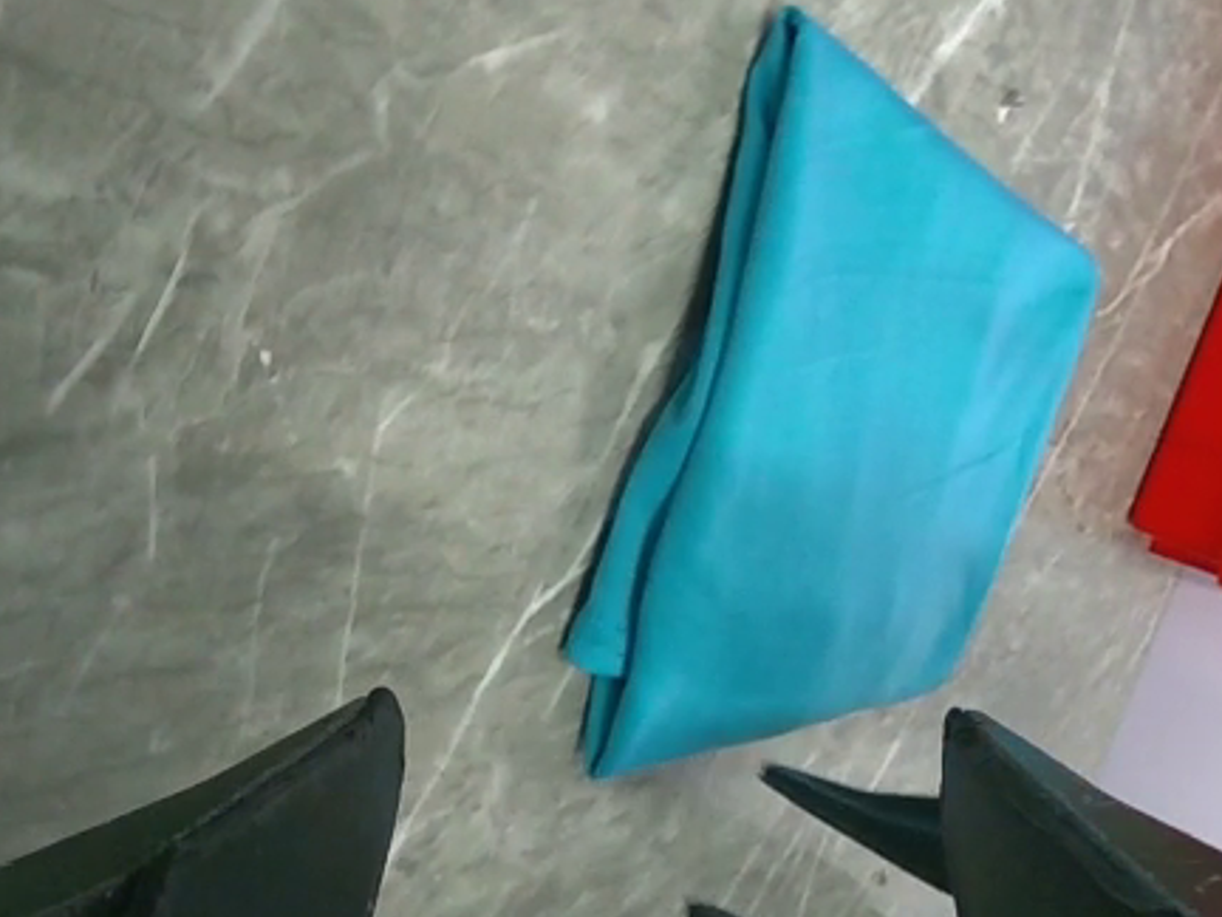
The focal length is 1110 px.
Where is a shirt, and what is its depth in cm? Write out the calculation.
Position in the image: (844, 420)
Endpoints: (741, 742), (940, 131)
Span in the image = sqrt((940 - 741)^2 + (742 - 131)^2) = 643 px
Physical span: about 19.8 cm
Depth = focal length * physical span / span in the image = 1110 * 19.8 / 643 = 34.2 cm
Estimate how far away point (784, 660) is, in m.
0.36
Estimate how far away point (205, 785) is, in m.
0.11
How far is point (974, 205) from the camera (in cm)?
35.8
